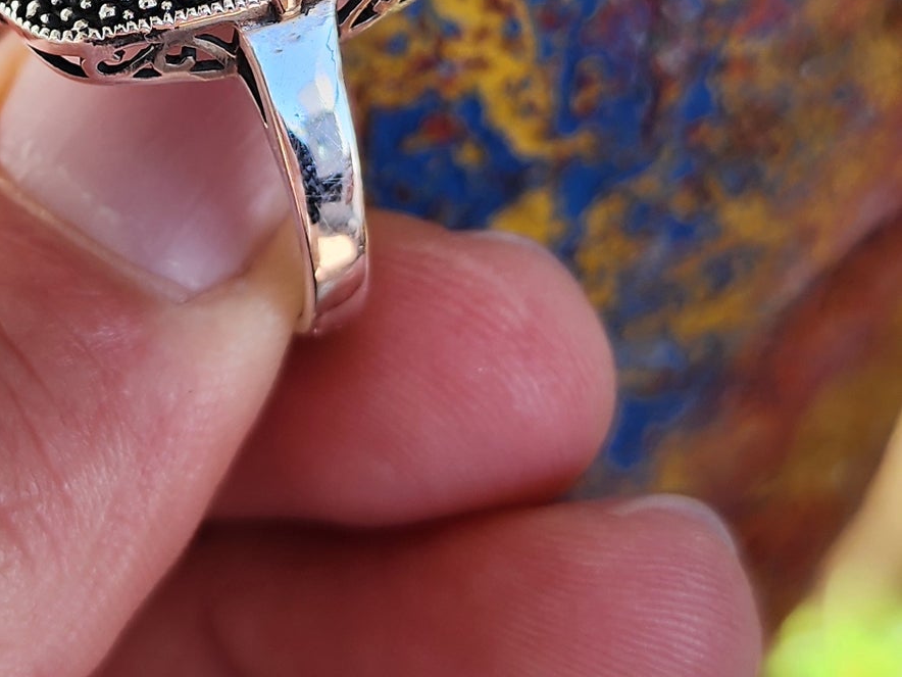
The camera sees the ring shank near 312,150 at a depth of 17.8 cm.
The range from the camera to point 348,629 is 22.1 cm.
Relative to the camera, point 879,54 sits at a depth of 23.2 cm.
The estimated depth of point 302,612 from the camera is 22.3 cm.
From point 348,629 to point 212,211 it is 4.8 cm.
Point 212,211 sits 18.4 cm from the camera.
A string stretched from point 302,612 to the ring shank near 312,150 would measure 5.5 cm.
